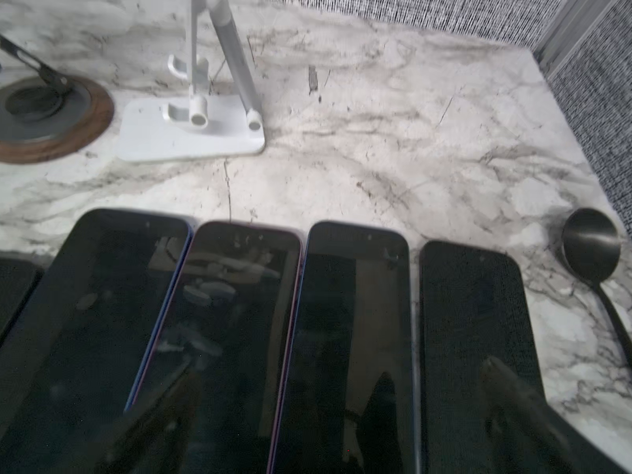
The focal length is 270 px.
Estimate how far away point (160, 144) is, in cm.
20.6
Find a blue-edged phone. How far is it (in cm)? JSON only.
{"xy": [73, 352], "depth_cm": 13.5}
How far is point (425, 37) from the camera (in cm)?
35.1
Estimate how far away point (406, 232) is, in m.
0.204
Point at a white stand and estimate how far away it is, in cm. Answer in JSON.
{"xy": [199, 125], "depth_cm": 18.6}
